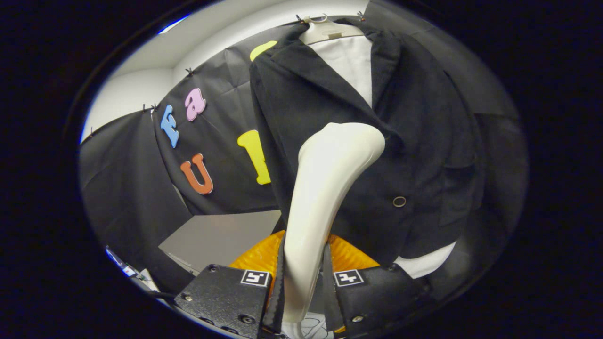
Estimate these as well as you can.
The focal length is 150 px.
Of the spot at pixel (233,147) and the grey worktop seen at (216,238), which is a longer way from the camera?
spot at pixel (233,147)
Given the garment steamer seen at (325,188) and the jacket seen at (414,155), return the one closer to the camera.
garment steamer
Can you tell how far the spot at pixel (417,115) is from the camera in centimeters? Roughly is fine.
17
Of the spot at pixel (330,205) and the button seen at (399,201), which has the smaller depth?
spot at pixel (330,205)
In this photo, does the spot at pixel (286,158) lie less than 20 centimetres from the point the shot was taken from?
No.
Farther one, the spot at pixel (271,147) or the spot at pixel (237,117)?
spot at pixel (237,117)
